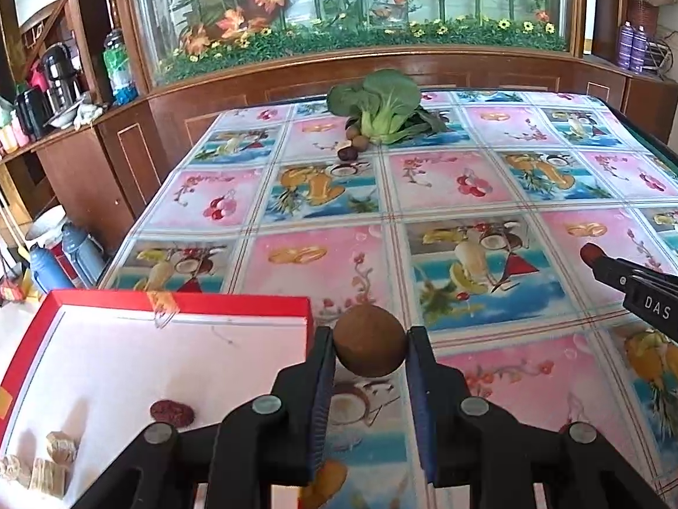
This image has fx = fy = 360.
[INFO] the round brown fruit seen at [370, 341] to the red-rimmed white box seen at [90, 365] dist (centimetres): 24.5
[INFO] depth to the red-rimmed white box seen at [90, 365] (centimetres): 20.6
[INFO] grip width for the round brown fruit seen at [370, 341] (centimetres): 2.4
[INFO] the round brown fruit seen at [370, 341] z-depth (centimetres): 10.5
